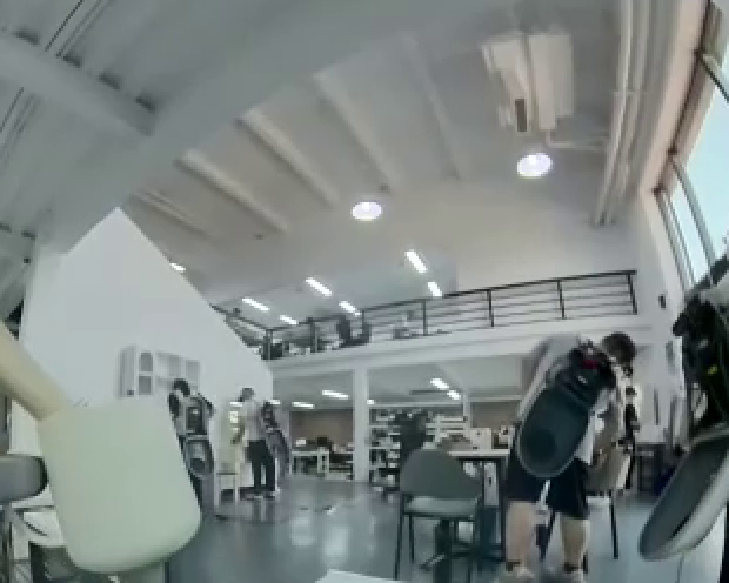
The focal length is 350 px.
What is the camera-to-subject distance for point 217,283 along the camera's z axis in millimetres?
9563

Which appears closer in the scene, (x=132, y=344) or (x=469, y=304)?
(x=132, y=344)

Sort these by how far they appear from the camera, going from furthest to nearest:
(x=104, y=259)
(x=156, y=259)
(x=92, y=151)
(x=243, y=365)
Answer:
(x=243, y=365) → (x=156, y=259) → (x=104, y=259) → (x=92, y=151)

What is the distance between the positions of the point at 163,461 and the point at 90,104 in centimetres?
219.9

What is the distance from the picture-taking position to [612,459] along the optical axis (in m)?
1.950

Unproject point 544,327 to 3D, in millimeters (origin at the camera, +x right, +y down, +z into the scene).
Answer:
(3269, 517, 6372)

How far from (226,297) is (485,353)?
22.082 ft

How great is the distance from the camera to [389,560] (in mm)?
2030

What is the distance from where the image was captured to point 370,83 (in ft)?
19.884

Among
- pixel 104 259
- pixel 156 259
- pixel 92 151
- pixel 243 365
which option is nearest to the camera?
pixel 92 151

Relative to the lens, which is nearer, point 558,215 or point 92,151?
point 92,151

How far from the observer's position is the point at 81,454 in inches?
5.73

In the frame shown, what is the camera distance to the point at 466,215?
801.4 centimetres

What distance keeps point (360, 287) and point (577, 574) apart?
27.111 feet

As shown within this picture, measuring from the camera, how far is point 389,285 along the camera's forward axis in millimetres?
9407

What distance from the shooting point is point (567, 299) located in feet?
21.835

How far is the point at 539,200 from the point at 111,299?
7858 mm

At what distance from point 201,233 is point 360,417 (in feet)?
19.411

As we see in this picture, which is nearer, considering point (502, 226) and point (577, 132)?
point (577, 132)

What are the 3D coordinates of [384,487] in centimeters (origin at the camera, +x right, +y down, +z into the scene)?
(43.2, 321.7, 534.1)

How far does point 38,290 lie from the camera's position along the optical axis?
2.219 meters

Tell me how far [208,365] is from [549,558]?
4482 mm

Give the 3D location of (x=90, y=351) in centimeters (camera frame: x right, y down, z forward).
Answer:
(-278.5, 44.4, 297.9)
